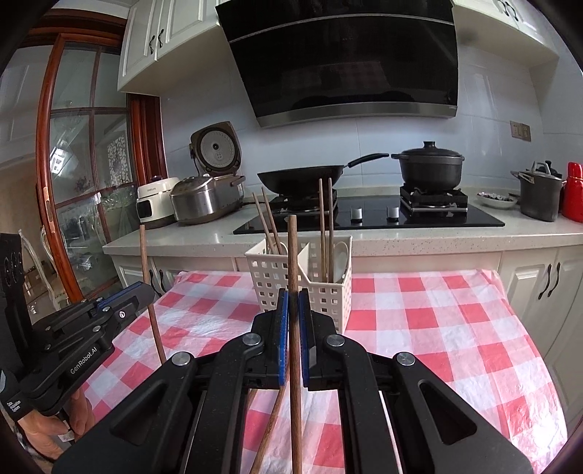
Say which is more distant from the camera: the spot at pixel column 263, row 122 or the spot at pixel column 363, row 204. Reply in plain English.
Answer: My answer is the spot at pixel column 263, row 122.
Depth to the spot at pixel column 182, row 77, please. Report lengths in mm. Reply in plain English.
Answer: It's 941 mm away.
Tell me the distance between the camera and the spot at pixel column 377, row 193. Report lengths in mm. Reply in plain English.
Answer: It's roughly 984 mm from the lens.
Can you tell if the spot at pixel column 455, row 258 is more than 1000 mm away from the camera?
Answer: no
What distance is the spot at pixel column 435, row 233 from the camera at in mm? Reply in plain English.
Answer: I'd say 450 mm.
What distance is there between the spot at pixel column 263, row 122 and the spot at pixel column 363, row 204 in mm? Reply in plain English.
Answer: I'd say 579 mm.
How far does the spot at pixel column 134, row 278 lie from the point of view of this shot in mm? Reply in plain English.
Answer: Roughly 832 mm from the viewpoint.
